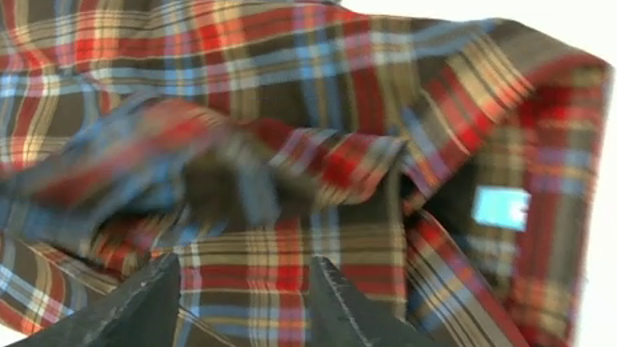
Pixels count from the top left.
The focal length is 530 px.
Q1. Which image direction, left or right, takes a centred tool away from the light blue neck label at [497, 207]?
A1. left

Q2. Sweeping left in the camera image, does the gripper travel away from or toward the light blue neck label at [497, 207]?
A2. away from

